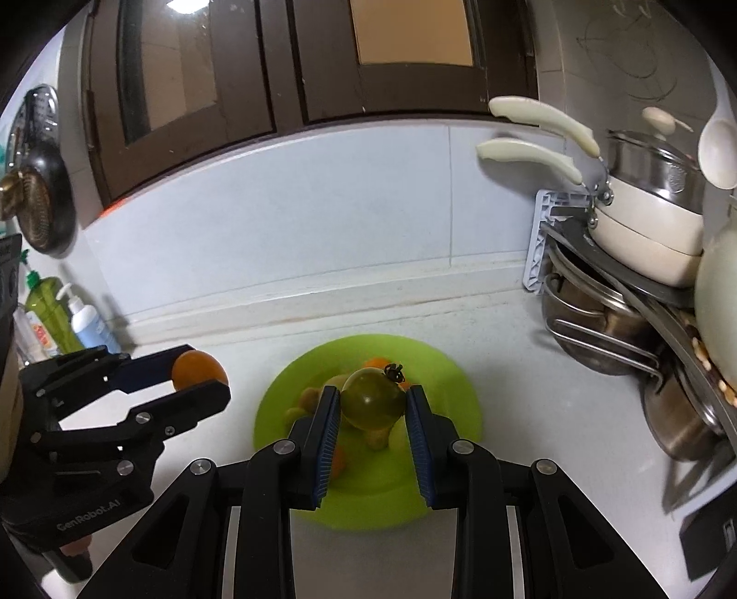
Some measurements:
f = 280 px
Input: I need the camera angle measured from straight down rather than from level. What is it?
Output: ~55°.
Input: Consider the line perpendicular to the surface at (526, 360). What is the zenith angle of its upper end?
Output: ~0°.
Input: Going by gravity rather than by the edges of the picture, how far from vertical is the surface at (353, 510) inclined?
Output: ~75°.
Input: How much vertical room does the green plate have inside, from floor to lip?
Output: ~0.6 inches.
